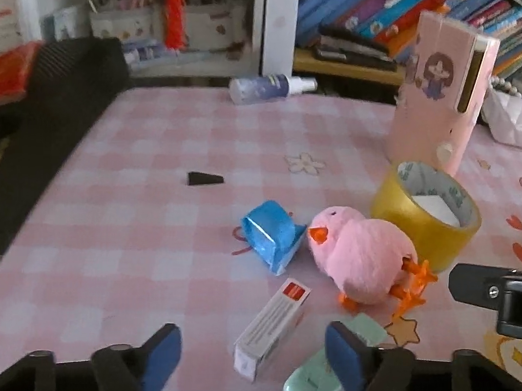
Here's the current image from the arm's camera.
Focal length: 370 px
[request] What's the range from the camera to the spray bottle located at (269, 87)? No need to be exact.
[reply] Somewhere near 43 cm.
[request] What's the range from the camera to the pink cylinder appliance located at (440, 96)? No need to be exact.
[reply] Somewhere near 28 cm.
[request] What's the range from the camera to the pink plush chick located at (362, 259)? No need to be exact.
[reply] Somewhere near 21 cm.
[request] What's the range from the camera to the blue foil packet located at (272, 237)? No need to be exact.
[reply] Somewhere near 24 cm.
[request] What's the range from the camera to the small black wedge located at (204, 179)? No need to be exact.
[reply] Somewhere near 31 cm.
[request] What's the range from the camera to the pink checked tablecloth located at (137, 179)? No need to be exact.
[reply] Somewhere near 32 cm.
